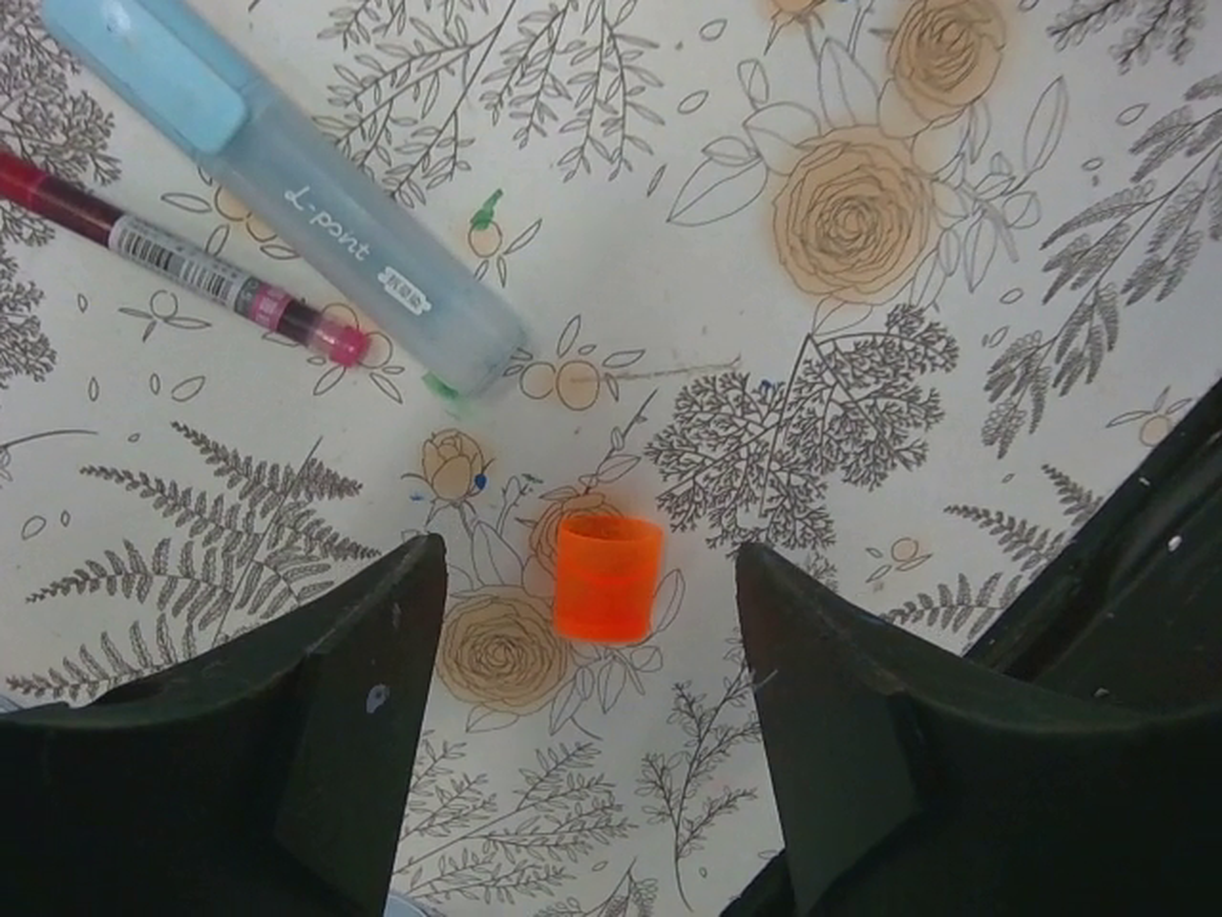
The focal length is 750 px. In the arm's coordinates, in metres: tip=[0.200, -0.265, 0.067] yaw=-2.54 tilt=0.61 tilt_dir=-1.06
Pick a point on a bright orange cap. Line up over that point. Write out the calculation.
Bright orange cap: at (608, 558)
Spot straight below the gripper: (580, 482)
Offset right in the picture ≈ 0.006 m
Offset up in the picture ≈ -0.015 m
Picture right, in the arm's axes = (cos(yaw), sin(yaw)) = (cos(-2.54), sin(-2.54)) = (-0.824, -0.566)
Picture up, in the arm's axes = (-sin(yaw), cos(yaw)) = (0.566, -0.824)
Move = offset right × picture right + offset up × picture up = 0.006 × (-0.824, -0.566) + (-0.015) × (0.566, -0.824) = (-0.013, 0.009) m
Target = tip + move = (0.200, -0.265) + (-0.013, 0.009) = (0.187, -0.256) m
Length of the move = √((-0.013)² + 0.009²) = 0.016 m
Lined up before the move (within 0.02 m)? 0.016 < 0.02, so yes
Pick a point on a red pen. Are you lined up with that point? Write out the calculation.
Red pen: at (79, 218)
Spot straight below the gripper: (580, 482)
Offset right in the picture ≈ -0.112 m
Offset up in the picture ≈ 0.066 m
Picture right, in the arm's axes = (cos(yaw), sin(yaw)) = (cos(-2.54), sin(-2.54)) = (-0.824, -0.566)
Picture up, in the arm's axes = (-sin(yaw), cos(yaw)) = (0.566, -0.824)
Move = offset right × picture right + offset up × picture up = -0.112 × (-0.824, -0.566) + 0.066 × (0.566, -0.824) = (0.130, 0.009) m
Target = tip + move = (0.200, -0.265) + (0.130, 0.009) = (0.330, -0.256) m
Length of the move = √(0.130² + 0.009²) = 0.130 m
Lined up (within 0.02 m)? 0.130 ≥ 0.02, so no
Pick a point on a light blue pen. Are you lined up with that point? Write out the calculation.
Light blue pen: at (155, 52)
Spot straight below the gripper: (580, 482)
Offset right in the picture ≈ -0.085 m
Offset up in the picture ≈ 0.097 m
Picture right, in the arm's axes = (cos(yaw), sin(yaw)) = (cos(-2.54), sin(-2.54)) = (-0.824, -0.566)
Picture up, in the arm's axes = (-sin(yaw), cos(yaw)) = (0.566, -0.824)
Move = offset right × picture right + offset up × picture up = -0.085 × (-0.824, -0.566) + 0.097 × (0.566, -0.824) = (0.125, -0.032) m
Target = tip + move = (0.200, -0.265) + (0.125, -0.032) = (0.325, -0.297) m
Length of the move = √(0.125² + (-0.032)²) = 0.129 m
Lined up (within 0.02 m)? 0.129 ≥ 0.02, so no
